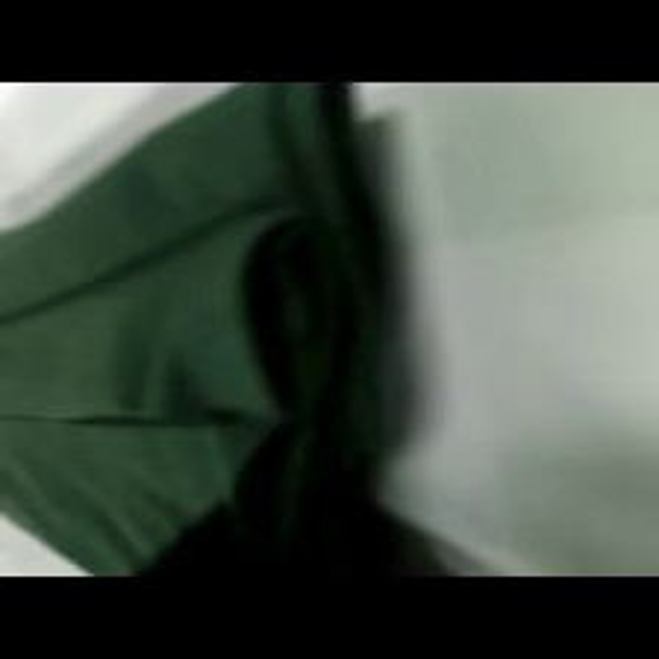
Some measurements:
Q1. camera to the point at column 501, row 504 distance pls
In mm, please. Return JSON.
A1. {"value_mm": 147}

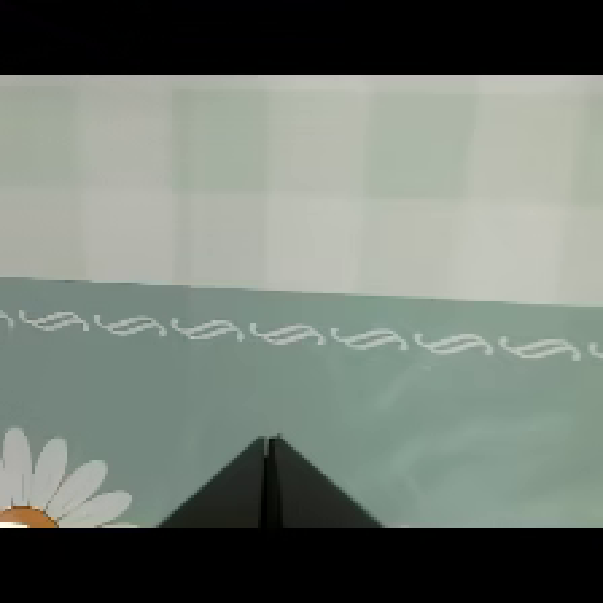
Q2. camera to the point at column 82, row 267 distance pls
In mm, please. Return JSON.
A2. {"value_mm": 282}

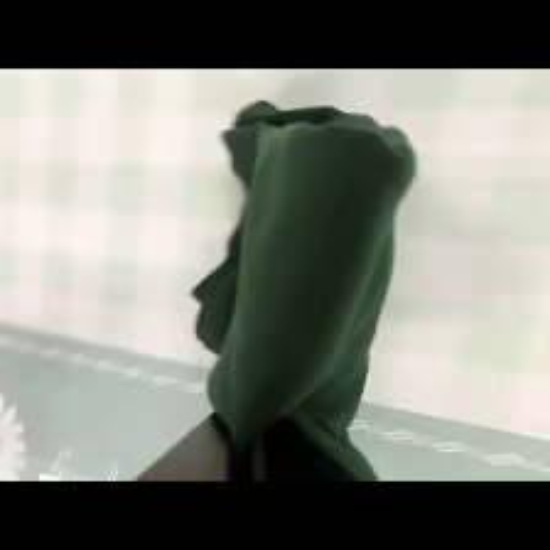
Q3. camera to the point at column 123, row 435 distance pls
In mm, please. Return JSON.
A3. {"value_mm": 528}

